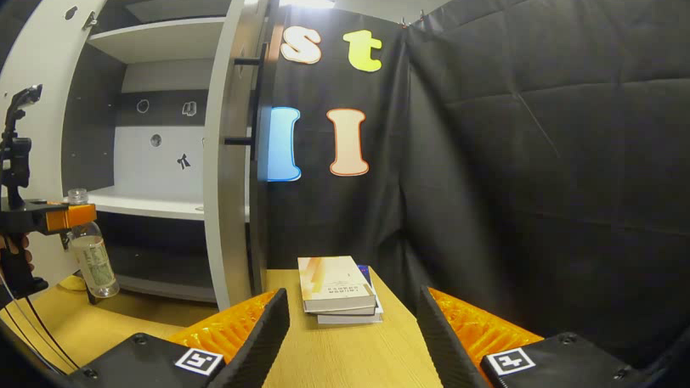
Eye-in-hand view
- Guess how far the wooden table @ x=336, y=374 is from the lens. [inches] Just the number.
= 17.8
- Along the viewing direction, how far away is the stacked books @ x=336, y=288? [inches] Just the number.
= 26.0
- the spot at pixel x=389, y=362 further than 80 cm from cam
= no
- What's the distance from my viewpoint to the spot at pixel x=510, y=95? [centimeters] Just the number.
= 67.6
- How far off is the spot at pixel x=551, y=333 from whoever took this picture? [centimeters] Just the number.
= 52.4
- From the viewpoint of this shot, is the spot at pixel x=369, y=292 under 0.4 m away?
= no
